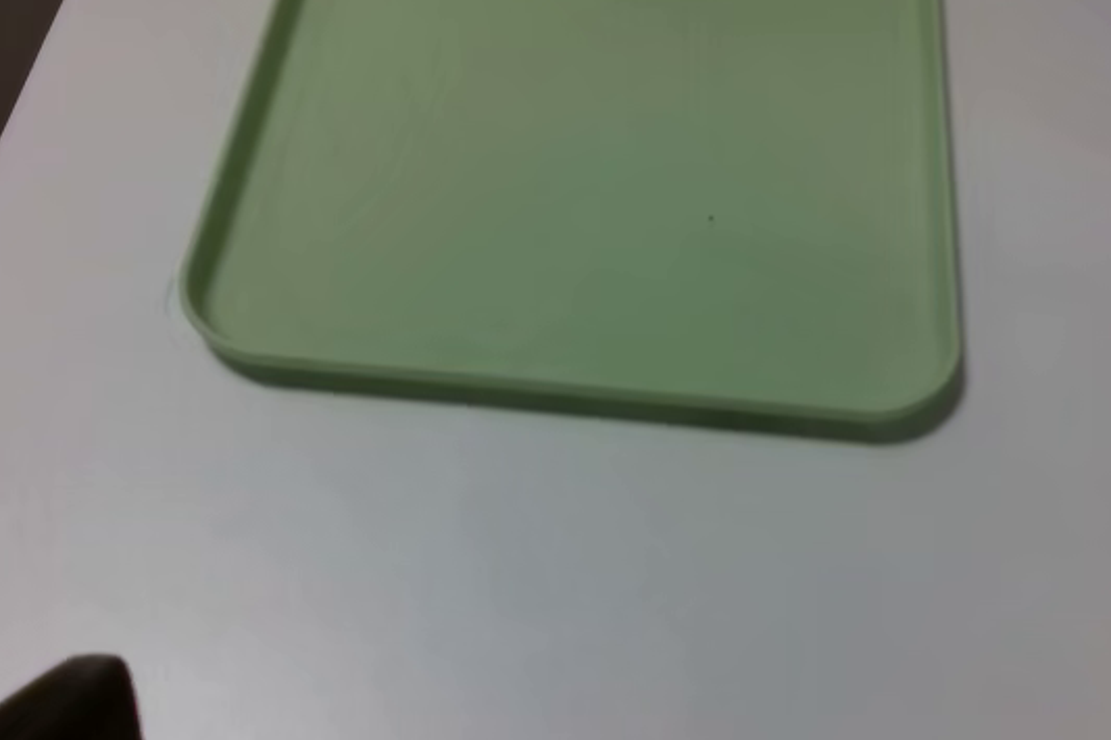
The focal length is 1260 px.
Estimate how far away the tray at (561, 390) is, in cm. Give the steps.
Real span ~ 27.0 cm
Opposite edges: (217, 178), (951, 178)
Apparent span = 951 - 217 = 734 px
Depth = focal length * real span / apparent span = 1260 * 27.0 / 734 = 46.3 cm
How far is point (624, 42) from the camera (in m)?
0.515
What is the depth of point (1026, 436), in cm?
42.1
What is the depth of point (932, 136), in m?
0.487
